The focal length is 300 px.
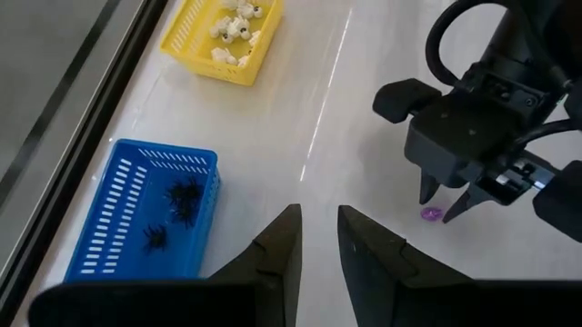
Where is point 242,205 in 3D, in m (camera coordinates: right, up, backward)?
(-0.057, -0.044, -0.330)

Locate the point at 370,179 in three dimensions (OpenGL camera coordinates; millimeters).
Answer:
(85, -15, -325)

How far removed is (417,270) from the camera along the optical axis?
6.1 centimetres

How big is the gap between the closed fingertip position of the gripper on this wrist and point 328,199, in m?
0.216

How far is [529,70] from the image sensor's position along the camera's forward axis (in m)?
0.181

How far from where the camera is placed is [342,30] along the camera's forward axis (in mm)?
390

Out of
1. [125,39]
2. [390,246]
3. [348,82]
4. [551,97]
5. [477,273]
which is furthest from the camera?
[125,39]

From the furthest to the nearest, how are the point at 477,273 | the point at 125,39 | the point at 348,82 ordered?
the point at 125,39
the point at 348,82
the point at 477,273

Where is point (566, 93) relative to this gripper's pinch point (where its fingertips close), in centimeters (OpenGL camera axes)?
(15.6, 6.4, -6.8)

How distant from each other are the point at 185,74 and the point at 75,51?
1654mm

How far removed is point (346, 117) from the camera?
351 millimetres

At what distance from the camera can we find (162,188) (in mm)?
339

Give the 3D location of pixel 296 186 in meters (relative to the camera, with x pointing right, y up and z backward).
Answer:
(0.003, -0.023, -0.330)

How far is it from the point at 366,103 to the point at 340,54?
0.250ft

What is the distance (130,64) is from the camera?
0.395 meters

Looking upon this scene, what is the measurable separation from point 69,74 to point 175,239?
1697mm

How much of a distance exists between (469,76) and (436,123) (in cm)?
5.1

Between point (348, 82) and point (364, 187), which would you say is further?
point (348, 82)

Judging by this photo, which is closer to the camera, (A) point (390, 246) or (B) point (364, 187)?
(A) point (390, 246)

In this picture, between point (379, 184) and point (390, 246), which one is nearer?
point (390, 246)

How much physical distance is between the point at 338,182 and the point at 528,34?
0.203m

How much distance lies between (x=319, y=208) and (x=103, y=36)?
1827 millimetres

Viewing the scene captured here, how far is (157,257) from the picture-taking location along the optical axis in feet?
1.038

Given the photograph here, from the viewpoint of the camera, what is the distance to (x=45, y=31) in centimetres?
164.5

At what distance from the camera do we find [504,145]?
182 mm

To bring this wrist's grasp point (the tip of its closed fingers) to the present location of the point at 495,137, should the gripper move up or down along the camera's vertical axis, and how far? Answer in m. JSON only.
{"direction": "up", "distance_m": 0.037}

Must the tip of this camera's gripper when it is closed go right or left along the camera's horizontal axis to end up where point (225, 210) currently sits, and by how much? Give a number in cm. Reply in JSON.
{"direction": "left", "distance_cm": 8.7}
